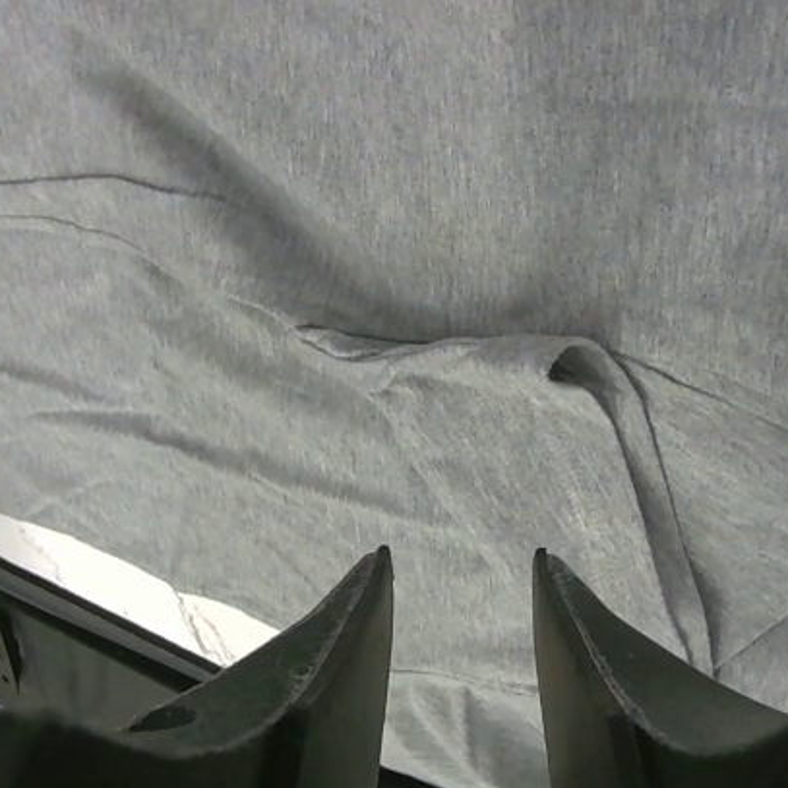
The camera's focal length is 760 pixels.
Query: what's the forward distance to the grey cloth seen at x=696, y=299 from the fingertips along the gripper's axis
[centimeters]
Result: About 9.1 cm, forward only.
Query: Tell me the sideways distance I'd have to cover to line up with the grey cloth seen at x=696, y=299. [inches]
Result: 2.6 in to the right to line up with the grey cloth seen at x=696, y=299.
